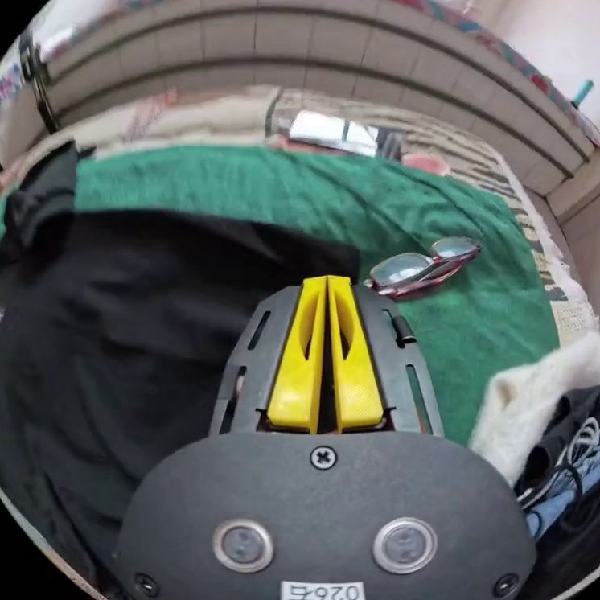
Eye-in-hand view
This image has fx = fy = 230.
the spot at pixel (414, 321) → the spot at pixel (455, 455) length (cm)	17.9
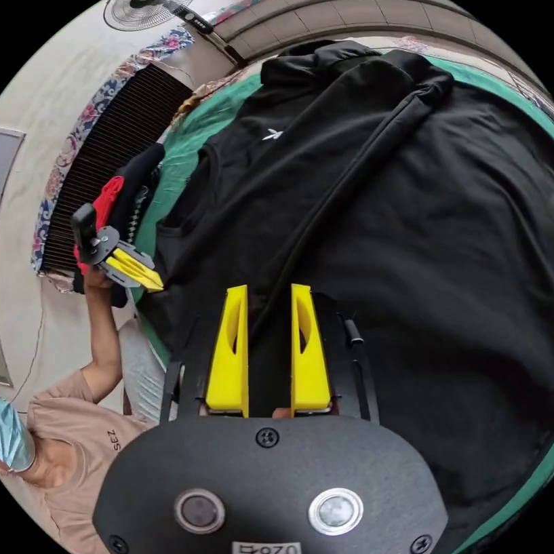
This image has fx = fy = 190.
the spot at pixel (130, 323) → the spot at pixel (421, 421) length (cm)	55.6
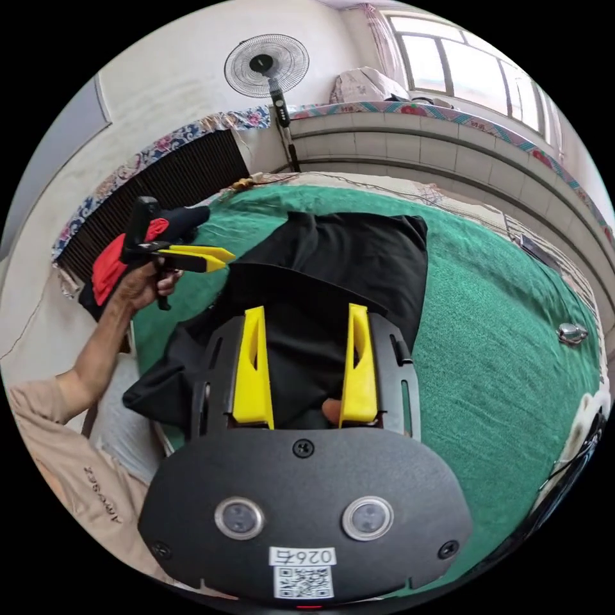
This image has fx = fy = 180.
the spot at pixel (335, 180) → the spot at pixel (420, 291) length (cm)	61.4
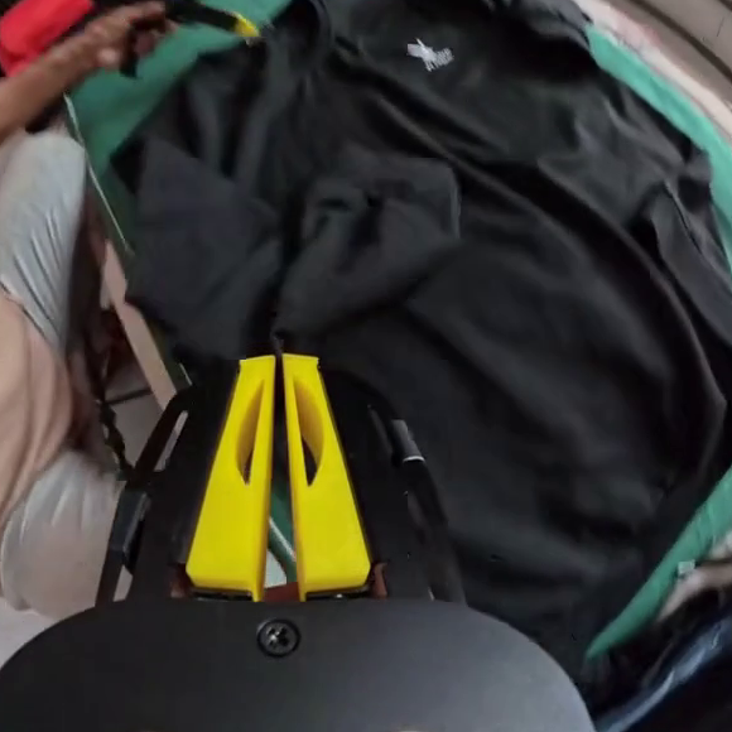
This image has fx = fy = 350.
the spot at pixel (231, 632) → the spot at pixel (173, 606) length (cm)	1.0
